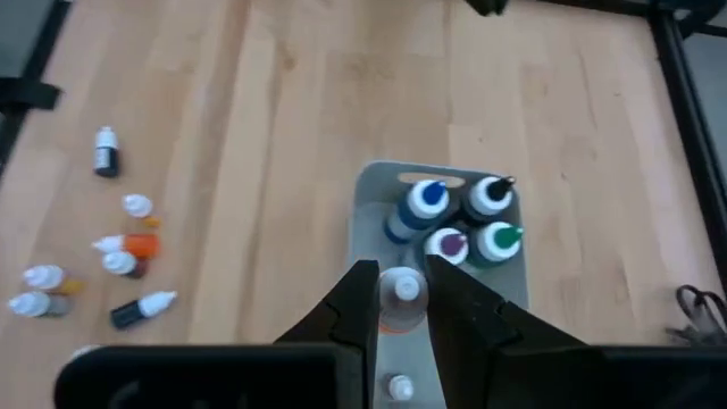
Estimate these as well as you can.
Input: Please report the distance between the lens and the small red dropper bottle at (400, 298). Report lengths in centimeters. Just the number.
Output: 9.7
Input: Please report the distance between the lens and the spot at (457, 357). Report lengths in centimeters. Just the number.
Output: 7.4
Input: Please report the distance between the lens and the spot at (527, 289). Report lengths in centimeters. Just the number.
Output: 27.8
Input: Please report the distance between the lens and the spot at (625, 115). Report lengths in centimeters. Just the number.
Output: 45.1
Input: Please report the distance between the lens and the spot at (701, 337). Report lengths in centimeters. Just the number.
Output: 34.9
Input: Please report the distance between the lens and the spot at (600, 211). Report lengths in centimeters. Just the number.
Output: 40.2
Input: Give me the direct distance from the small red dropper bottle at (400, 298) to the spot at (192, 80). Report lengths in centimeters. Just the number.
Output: 37.9
